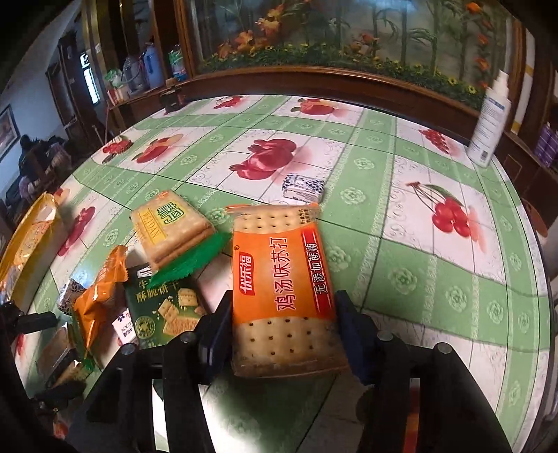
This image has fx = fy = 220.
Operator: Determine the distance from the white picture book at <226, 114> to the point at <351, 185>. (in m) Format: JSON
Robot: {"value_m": null}
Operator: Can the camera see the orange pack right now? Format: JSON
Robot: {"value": true}
